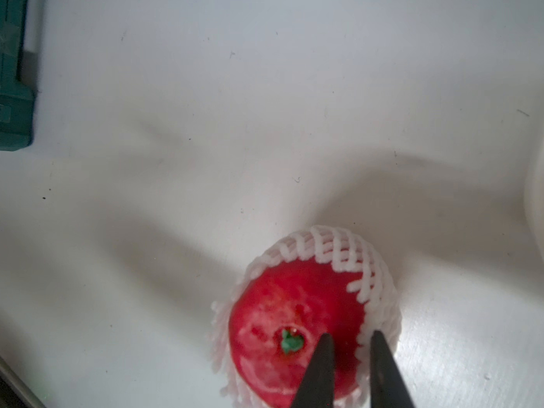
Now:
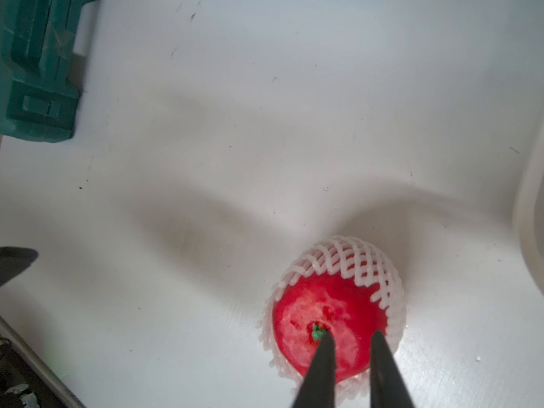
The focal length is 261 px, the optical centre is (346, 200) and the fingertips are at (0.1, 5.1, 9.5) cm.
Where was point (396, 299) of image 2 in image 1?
[383, 294]
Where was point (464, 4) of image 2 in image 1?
out of view
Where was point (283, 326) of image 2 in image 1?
[242, 338]
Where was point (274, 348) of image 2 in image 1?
[230, 370]
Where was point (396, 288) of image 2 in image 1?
[384, 282]
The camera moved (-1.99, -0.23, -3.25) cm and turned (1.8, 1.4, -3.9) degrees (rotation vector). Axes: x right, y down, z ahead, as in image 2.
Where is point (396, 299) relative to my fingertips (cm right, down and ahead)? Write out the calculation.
Match in image 1: (383, 294)
Lens distortion: small
Corrected for the turn = (383, 294) rotated by (-1.8, -1.4, 3.9) degrees = (370, 305)
Parallax in x = 370 - 396 = -26 px
Pixels from centre = 370 - 346 = 24 px
Depth = (focal length * move right - pixels from centre * move ahead) / parallax = (261 * (-1.99) - 24 * (-3.25)) / (-26) = (-519.39 - (-78)) / (-26) = -441.39 / (-26) = 17.0 cm
Right of the camera ≈ 3.2 cm
Down from the camera ≈ 6.0 cm
From the fingertips = (right, down, depth) - fingertips = (3.2, 6.0, 17.0) - (0.1, 5.1, 9.5) = (3.1, 0.9, 7.5) cm
Between the fingers? no
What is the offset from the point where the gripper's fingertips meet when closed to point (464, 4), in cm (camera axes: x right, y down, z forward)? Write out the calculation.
Match in image 1: out of view, so can't triangulate
Estimated depth ≈ 18.1 cm
Right of the camera ≈ 8.1 cm
Down from the camera ≈ -12.7 cm
From the fingertips = (right, down, depth) - fingertips = (8.1, -12.7, 18.1) - (0.1, 5.1, 9.5) = (8.0, -17.8, 8.6) cm
Between the fingers? no
